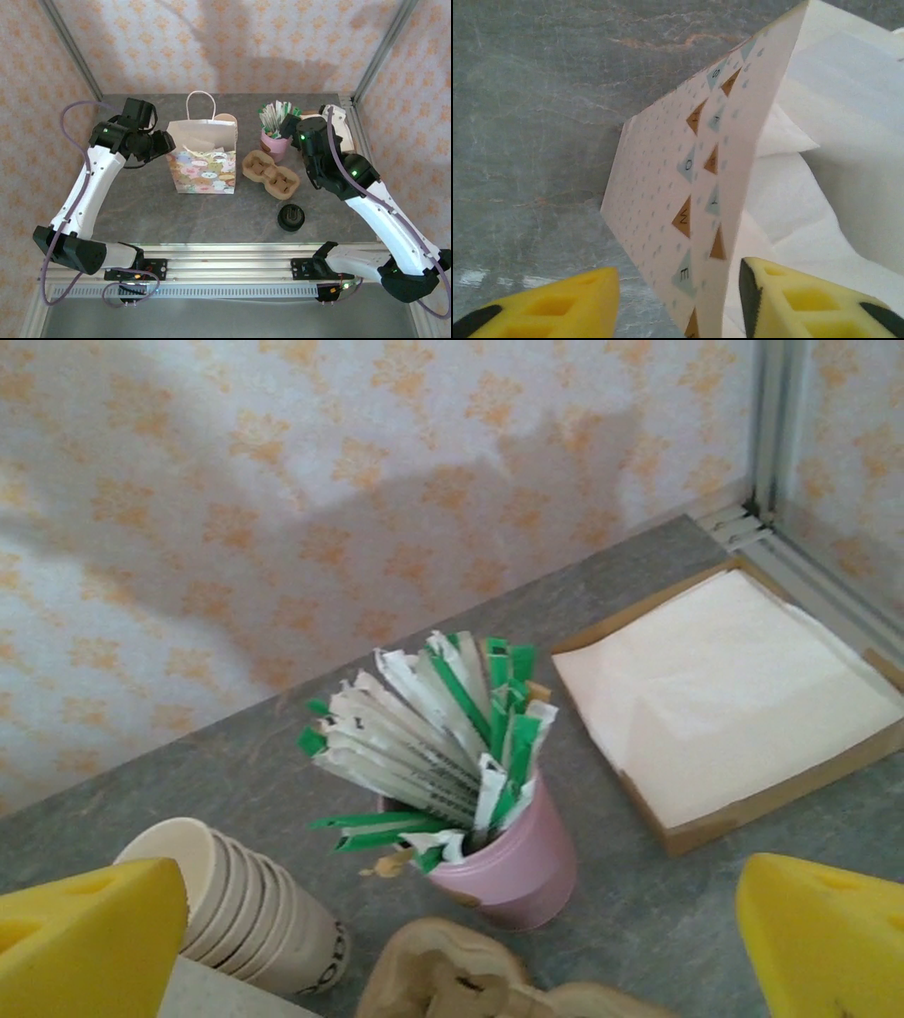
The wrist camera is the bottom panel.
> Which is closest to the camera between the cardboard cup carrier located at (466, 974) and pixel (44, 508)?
The cardboard cup carrier located at (466, 974).
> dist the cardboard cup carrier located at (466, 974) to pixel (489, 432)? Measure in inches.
18.8in.
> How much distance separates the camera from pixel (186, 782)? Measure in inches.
26.1in.
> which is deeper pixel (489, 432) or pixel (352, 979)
Pixel (489, 432).
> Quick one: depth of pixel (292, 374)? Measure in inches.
18.5in.
